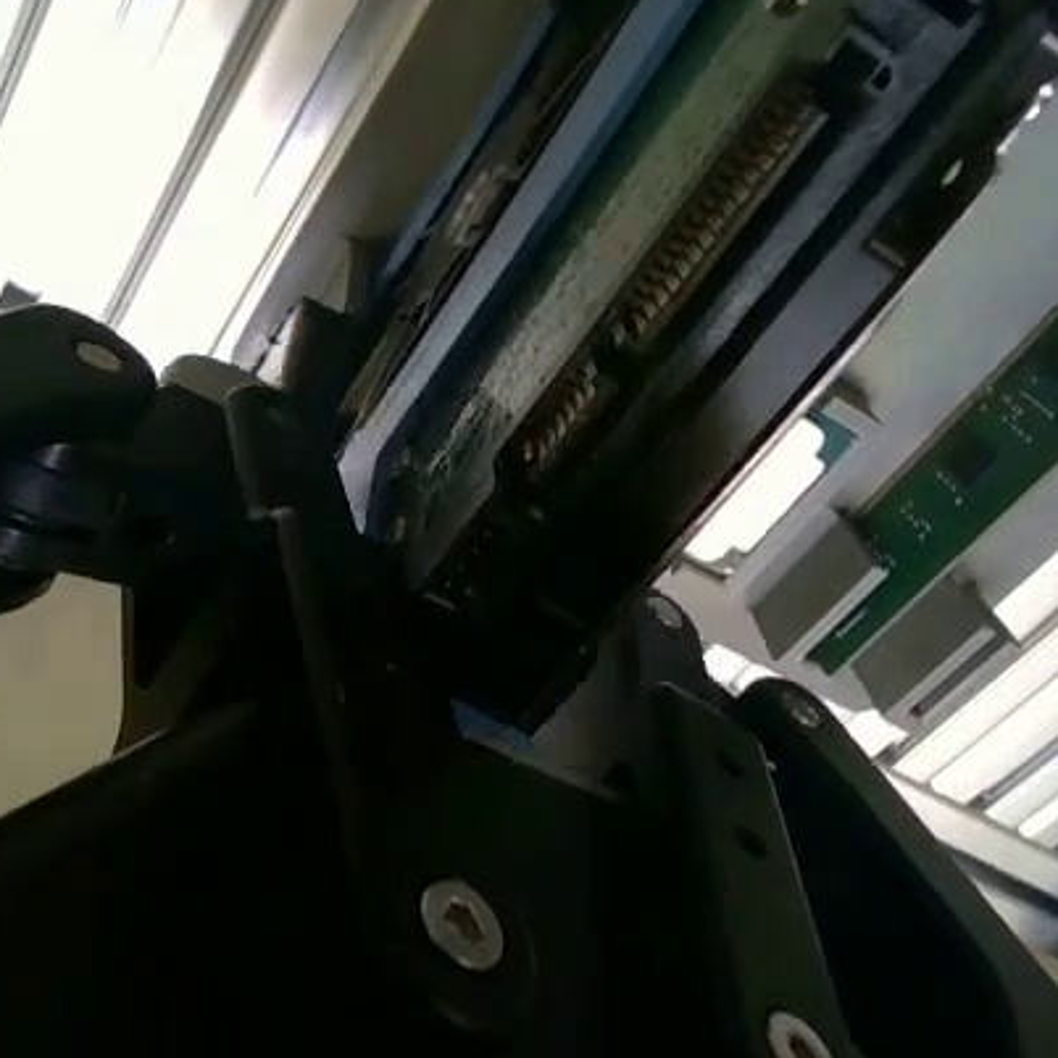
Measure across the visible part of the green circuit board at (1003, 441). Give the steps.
True span ≈ 2.1 cm
Edges: (972, 407), (1038, 478)
Apparent span = sqrt((1038 - 972)^2 + (478 - 407)^2) = 97 px
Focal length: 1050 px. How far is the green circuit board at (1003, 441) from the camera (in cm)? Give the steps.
Distance from the camera = focal length * true span / apparent span = 1050 * 2.1 / 97 = 22.7 cm
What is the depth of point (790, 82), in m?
0.091
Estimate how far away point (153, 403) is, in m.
0.113
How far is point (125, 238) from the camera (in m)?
0.239
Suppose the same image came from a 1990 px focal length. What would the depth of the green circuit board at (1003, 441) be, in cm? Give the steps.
Distance from the camera = focal length * true span / apparent span = 1990 * 2.1 / 97 = 43.1 cm
